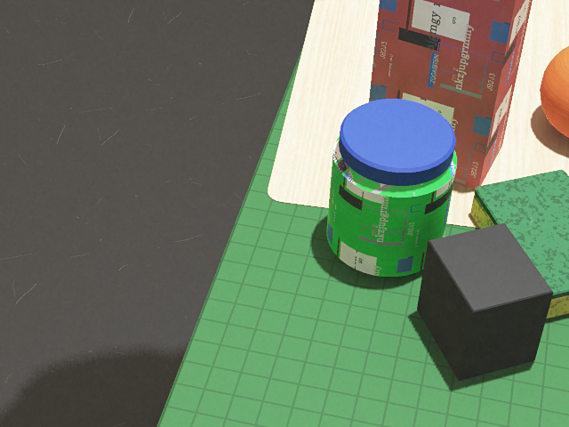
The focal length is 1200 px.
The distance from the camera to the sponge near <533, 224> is 83.3 cm.
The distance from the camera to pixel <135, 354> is 175.2 cm.
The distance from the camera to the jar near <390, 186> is 76.9 cm.
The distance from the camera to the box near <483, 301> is 72.4 cm.
